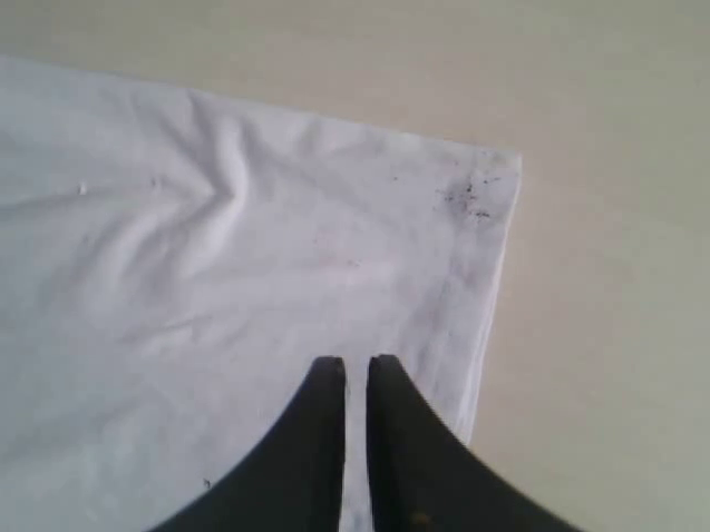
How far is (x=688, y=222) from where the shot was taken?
0.251m

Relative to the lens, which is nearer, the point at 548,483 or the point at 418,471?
the point at 418,471

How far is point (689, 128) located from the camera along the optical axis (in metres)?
0.257

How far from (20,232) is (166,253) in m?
0.068

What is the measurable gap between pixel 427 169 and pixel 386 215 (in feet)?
0.096

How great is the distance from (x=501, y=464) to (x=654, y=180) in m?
0.146

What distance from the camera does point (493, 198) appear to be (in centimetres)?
25.3

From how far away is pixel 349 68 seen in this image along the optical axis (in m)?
0.264

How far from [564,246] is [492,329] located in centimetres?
5.1

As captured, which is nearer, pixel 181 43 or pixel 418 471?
pixel 418 471

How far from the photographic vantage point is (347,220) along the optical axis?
25.3cm

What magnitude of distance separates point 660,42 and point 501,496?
0.887 feet

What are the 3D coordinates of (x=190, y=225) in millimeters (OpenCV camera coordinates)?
(-76, -19, 254)

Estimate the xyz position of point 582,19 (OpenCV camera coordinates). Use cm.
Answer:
(11.1, -12.0, 26.6)

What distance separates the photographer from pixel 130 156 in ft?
0.849

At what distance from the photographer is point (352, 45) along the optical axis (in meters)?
0.266

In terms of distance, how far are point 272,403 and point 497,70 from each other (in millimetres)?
187

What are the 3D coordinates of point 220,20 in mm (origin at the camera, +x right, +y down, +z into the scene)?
(-67, -121, 268)

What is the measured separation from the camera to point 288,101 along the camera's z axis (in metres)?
0.262

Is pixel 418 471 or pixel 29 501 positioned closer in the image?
pixel 418 471

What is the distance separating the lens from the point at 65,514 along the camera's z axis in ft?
0.775
